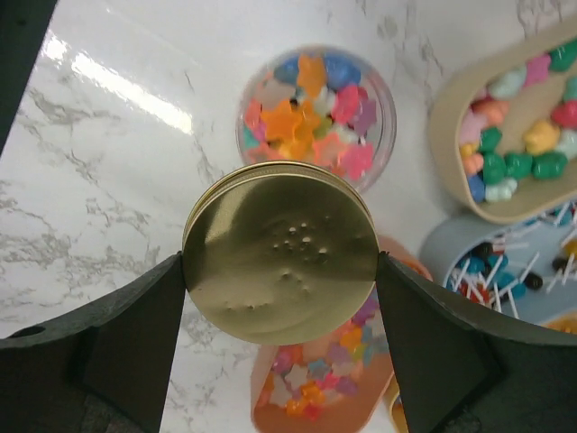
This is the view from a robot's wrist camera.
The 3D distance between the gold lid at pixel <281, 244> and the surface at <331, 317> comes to 4 centimeters.
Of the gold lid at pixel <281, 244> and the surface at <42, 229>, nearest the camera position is the gold lid at pixel <281, 244>.
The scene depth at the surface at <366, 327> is 29 centimeters.
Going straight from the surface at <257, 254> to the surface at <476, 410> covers 9 centimeters.
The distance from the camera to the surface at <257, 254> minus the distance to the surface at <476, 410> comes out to 7 centimeters.
